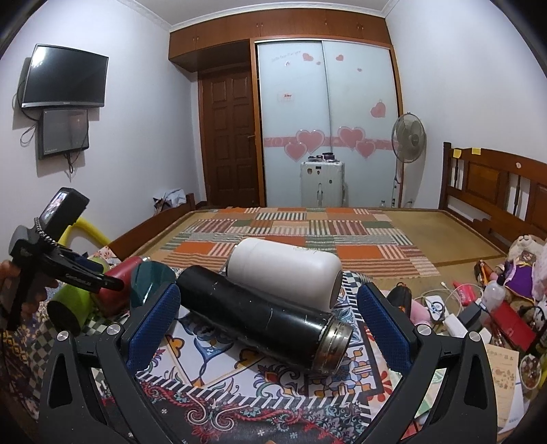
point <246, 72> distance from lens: 88 in
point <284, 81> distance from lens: 70 in
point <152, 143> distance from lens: 70 in
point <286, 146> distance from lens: 80 in
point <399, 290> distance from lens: 15 in
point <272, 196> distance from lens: 87 in
